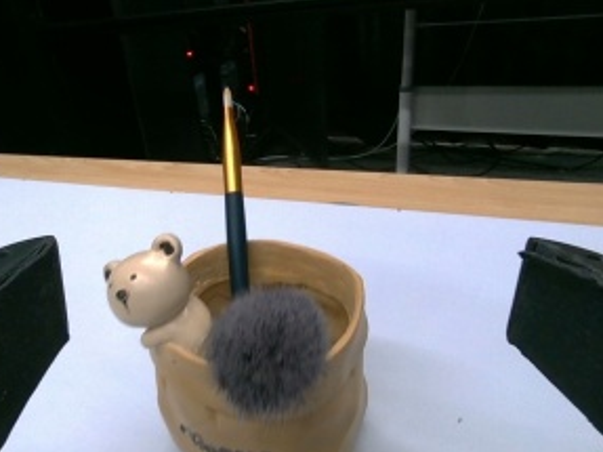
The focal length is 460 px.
Input: At what distance from the camera does the surface at (x=307, y=114) appear (millimetres)?
Output: It's 1746 mm away.
Input: Give the depth of the tan bear-faced pot near (x=267, y=446) relative to the camera. (in millimetres)
Output: Estimated at 144 mm.
Input: I want to know how far the surface at (x=435, y=228) is from the camera. (in millimetres)
Output: 324 mm.
Input: Where along the depth axis is the surface at (x=450, y=19), counting from the camera (millimetres)?
Output: Around 1436 mm.
Input: closest to cam between the surface at (x=131, y=196) and the surface at (x=486, y=238)?
Output: It looks like the surface at (x=486, y=238) is nearer.
